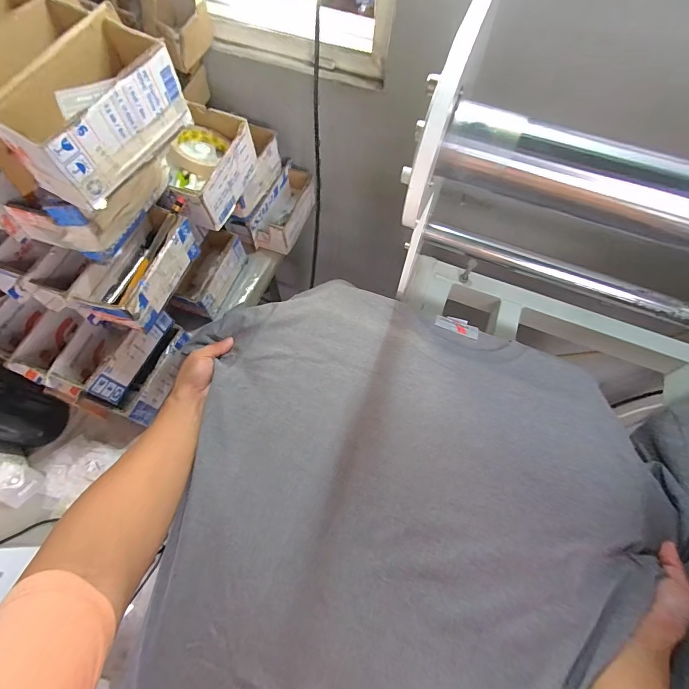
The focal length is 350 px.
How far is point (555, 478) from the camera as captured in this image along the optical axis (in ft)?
1.436

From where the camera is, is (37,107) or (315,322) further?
(315,322)

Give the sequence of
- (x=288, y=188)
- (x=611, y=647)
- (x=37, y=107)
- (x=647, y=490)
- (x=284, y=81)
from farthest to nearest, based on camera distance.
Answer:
1. (x=288, y=188)
2. (x=284, y=81)
3. (x=647, y=490)
4. (x=611, y=647)
5. (x=37, y=107)

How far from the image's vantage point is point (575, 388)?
1.600 feet

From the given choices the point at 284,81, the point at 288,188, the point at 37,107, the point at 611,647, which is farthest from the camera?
the point at 288,188

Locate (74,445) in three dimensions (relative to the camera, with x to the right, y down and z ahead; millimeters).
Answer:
(-423, 158, 556)

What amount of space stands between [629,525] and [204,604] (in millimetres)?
504

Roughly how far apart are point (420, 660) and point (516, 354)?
38.4 cm

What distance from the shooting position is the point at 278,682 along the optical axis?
34.8cm

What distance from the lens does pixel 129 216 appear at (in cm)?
42.5

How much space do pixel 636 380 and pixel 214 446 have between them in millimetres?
1092

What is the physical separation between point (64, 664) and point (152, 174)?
471mm

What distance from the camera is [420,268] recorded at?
0.708 metres

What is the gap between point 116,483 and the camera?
36.2 cm

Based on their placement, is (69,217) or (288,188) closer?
(69,217)

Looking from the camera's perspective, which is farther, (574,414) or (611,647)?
(574,414)

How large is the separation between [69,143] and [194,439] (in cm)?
33.3

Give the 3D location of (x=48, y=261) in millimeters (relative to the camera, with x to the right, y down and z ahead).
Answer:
(-363, -102, 435)

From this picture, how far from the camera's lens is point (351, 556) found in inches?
15.59

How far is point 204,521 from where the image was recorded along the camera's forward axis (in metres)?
0.406

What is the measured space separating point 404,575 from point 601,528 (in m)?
0.244

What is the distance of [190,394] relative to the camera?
19.00 inches

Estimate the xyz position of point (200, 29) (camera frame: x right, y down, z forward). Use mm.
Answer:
(-223, -488, 549)
